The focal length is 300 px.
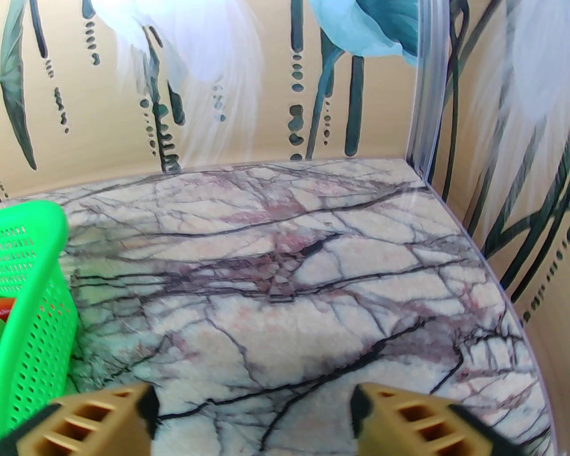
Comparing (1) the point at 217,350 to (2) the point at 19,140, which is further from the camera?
(2) the point at 19,140

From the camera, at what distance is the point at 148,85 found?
0.362 metres

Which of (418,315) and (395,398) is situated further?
(418,315)

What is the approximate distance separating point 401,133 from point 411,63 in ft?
0.399

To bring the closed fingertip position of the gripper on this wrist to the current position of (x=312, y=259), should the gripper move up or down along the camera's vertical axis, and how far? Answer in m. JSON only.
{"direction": "up", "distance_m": 0.023}

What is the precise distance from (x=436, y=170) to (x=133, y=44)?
0.492m

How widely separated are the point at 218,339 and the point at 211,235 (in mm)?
118

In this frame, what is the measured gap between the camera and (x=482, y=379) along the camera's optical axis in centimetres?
15.1

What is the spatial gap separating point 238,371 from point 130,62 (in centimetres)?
39.5

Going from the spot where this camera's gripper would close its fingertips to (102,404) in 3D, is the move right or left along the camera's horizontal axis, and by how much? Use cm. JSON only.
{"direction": "left", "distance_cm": 4.7}

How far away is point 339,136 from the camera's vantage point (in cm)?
42.9

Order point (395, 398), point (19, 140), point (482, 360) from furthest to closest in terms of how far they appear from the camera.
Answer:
point (19, 140) → point (482, 360) → point (395, 398)

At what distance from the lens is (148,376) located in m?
0.184

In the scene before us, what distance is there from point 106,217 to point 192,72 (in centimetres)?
22.2

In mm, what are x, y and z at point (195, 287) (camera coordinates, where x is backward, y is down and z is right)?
(-248, 48, -52)

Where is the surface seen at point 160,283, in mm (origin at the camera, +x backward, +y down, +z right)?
(-253, 47, -85)

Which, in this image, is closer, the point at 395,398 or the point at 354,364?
the point at 395,398

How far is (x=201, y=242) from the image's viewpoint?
29.2cm

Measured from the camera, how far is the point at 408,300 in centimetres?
22.0

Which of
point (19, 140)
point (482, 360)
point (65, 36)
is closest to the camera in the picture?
point (482, 360)

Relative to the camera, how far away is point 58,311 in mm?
167

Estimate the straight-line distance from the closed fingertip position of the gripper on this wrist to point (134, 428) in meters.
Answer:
0.046

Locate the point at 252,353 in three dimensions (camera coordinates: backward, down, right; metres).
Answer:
(-0.198, 0.086, -0.003)

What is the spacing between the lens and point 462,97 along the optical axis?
0.301 m

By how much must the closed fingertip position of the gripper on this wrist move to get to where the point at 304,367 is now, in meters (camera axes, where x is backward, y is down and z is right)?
(-0.098, 0.044, 0.030)

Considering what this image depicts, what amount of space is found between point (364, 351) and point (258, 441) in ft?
0.320

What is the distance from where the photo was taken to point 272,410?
0.539 ft
